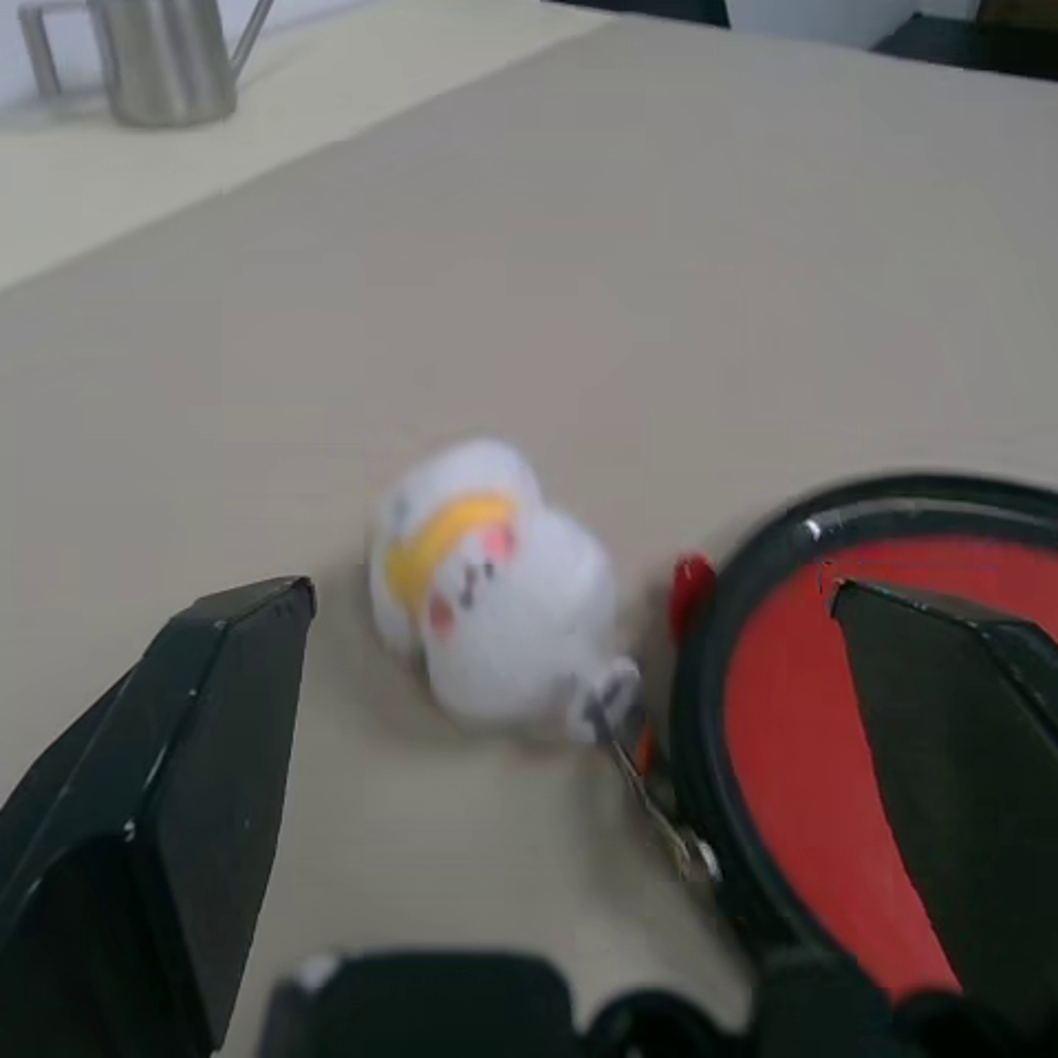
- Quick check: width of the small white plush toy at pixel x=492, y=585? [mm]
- about 46 millimetres
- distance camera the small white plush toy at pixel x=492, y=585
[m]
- about 0.178 metres
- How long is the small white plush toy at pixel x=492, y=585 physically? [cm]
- about 6.6 centimetres
